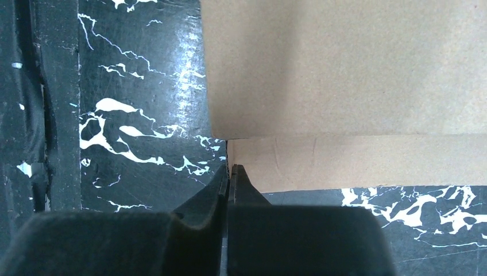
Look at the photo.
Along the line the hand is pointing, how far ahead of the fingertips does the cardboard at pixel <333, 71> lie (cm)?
3.3 cm
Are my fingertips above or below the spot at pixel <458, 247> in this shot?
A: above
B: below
A
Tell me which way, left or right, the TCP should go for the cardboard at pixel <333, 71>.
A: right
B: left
A
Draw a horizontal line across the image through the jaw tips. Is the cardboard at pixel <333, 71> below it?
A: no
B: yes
A
